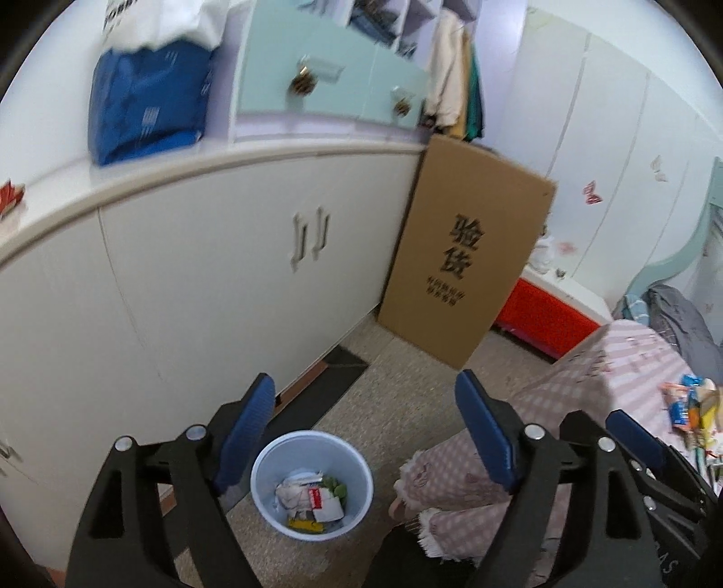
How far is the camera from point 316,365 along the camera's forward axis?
1.006 metres

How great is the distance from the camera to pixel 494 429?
7.5 cm

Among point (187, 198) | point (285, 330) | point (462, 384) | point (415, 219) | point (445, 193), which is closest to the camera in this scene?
point (462, 384)

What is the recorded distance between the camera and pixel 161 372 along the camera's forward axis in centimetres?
36.8

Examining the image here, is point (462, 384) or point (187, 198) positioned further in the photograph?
point (187, 198)

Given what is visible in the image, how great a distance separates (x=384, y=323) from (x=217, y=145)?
3.268 feet

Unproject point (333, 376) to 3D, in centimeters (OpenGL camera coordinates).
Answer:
(-11.0, -27.0, -99.3)

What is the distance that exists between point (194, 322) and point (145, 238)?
0.180 meters

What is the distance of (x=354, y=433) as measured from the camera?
82.5 centimetres

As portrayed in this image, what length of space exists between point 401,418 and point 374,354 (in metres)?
0.296

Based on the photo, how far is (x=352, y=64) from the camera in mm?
479

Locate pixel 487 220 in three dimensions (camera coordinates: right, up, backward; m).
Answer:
(0.392, 0.258, -0.798)

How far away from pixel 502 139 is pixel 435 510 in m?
1.568

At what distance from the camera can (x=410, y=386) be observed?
1016 mm

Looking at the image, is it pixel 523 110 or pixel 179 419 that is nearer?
pixel 179 419

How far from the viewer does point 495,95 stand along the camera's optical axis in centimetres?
100.3

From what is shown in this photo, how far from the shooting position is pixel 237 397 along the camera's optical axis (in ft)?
2.007
